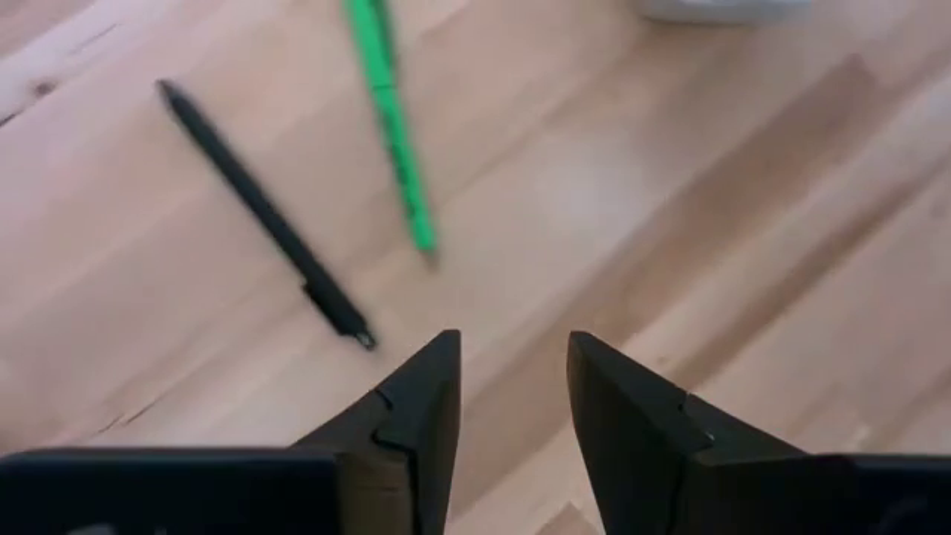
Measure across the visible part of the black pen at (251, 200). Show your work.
Real size ~ 14.6 cm
Edge pixels: (158, 82), (368, 348)
Size in pixels = sqrt((368 - 158)**2 + (348 - 82)**2) = 339 px
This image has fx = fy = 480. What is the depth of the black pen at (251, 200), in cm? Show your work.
Depth = focal length * real size / size in pixels = 480 * 14.6 / 339 = 20.7 cm
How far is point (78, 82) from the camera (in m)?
0.202
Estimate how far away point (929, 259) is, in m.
0.270
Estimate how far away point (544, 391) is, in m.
0.239
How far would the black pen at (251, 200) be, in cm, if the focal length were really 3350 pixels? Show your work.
Depth = focal length * real size / size in pixels = 3350 * 14.6 / 339 = 144.3 cm
